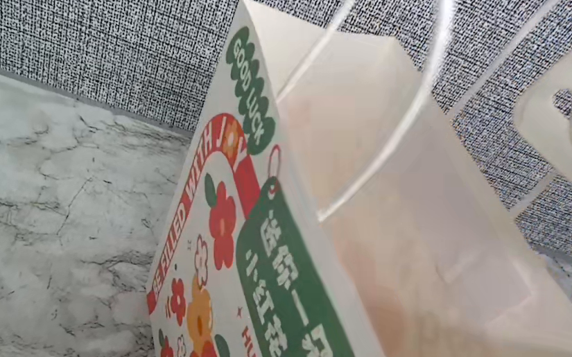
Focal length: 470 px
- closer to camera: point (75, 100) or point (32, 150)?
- point (32, 150)
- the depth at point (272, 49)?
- 27 centimetres
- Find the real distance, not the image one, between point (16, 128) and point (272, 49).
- 34 centimetres
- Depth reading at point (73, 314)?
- 36 centimetres
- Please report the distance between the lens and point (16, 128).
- 47 centimetres
